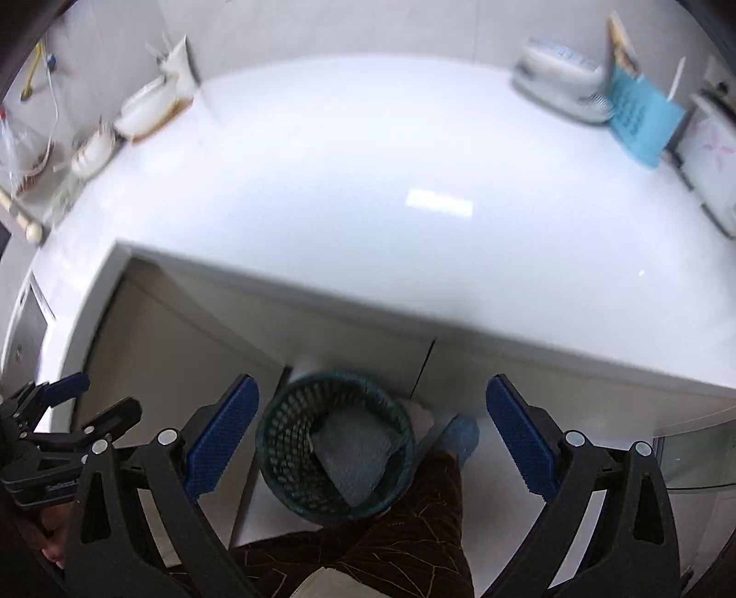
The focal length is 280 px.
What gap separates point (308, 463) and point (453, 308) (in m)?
0.565

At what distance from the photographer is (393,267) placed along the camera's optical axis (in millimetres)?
193

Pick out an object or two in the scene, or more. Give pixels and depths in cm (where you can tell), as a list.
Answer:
- blue slipper (462, 433): 83.0 cm
- basket (281, 442): 49.1 cm
- blue perforated holder (640, 115)
- white appliance (557, 78)
- white counter (368, 193): 22.7 cm

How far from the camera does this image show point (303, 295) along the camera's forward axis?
0.205 metres

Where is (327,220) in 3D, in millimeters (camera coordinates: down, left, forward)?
(-63, 37, 217)

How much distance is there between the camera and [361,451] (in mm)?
518

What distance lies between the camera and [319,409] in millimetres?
580

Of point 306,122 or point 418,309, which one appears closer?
point 418,309

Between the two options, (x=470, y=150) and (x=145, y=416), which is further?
(x=145, y=416)

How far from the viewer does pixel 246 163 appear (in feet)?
0.890

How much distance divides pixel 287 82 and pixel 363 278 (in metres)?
0.467

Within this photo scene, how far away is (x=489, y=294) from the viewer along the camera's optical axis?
7.04 inches

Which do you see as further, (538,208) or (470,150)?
(470,150)

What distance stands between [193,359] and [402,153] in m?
0.536

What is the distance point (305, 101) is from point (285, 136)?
0.346ft

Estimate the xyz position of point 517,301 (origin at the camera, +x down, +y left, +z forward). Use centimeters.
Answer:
(0.1, -9.7, 17.5)

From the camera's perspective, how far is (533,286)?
0.179m

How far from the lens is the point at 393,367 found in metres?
0.424
